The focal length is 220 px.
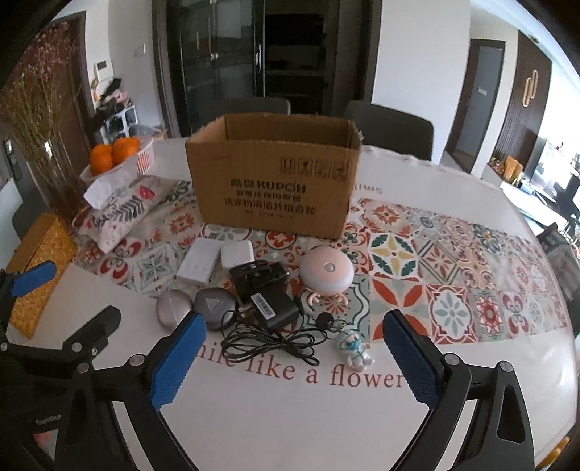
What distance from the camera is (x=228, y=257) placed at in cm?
28.3

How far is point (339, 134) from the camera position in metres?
0.34

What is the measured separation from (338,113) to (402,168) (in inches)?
46.22

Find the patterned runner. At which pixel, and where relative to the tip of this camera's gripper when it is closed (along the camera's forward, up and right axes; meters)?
(453, 261), offset (0.190, 0.016, 0.280)

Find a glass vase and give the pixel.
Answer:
(60, 174)

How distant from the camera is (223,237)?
1.126 feet

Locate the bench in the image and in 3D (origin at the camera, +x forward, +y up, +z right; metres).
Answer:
(290, 417), at (0.182, -0.172, -0.003)

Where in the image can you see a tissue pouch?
[116, 214]

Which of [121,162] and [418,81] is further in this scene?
[418,81]

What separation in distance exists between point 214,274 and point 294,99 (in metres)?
3.25

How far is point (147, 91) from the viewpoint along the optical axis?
114.5cm

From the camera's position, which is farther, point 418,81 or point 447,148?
point 447,148

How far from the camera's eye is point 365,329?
0.25 m

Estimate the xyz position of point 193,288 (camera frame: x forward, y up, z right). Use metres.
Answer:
(0.280, -0.053, -0.136)

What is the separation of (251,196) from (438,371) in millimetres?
291

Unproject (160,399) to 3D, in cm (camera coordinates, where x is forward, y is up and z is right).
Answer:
(5.8, -5.6, -5.0)

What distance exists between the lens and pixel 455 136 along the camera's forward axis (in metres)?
2.52

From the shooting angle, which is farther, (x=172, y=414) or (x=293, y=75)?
(x=293, y=75)

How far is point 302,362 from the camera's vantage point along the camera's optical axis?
223 mm

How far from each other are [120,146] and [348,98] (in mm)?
1474

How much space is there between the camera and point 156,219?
374 millimetres
